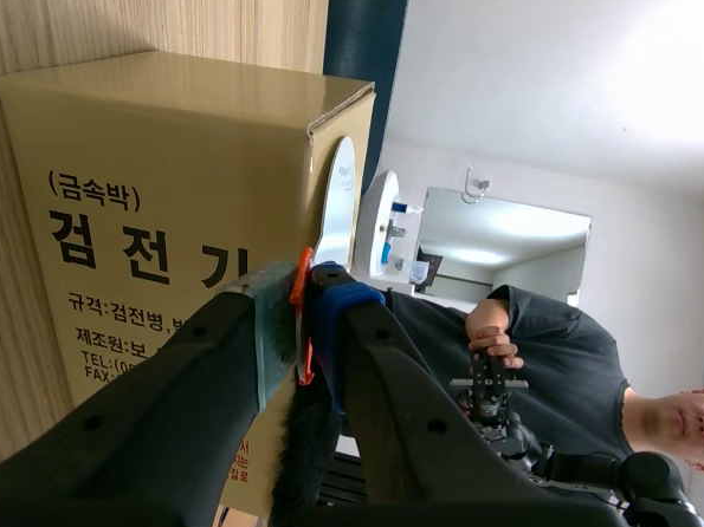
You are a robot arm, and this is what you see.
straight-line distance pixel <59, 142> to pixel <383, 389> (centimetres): 13.4
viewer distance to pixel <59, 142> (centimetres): 14.5
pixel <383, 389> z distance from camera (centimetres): 7.4
